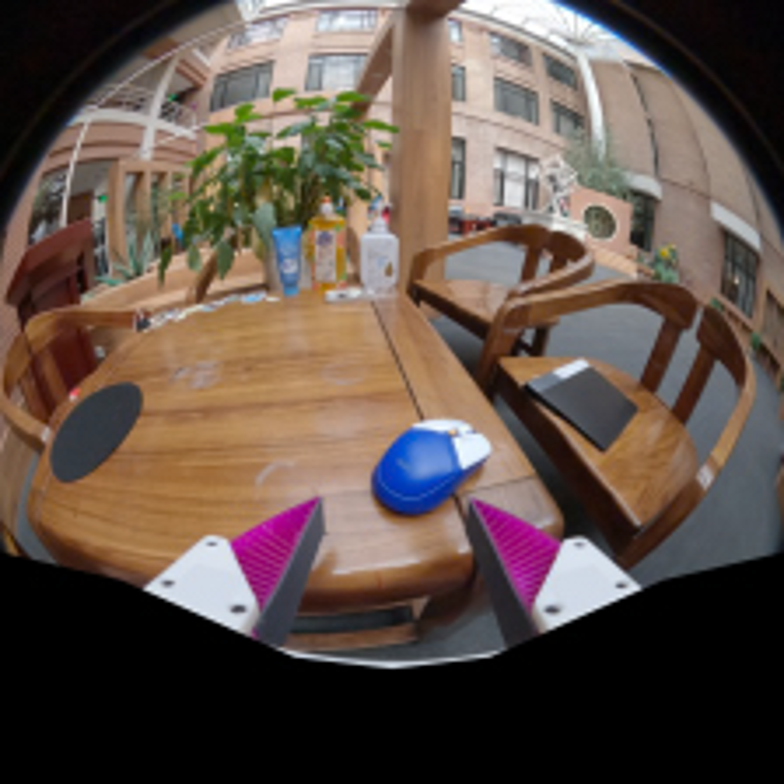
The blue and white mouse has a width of two inches.
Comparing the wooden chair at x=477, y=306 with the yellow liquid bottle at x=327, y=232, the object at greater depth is the wooden chair.
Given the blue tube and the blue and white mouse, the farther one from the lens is the blue tube.
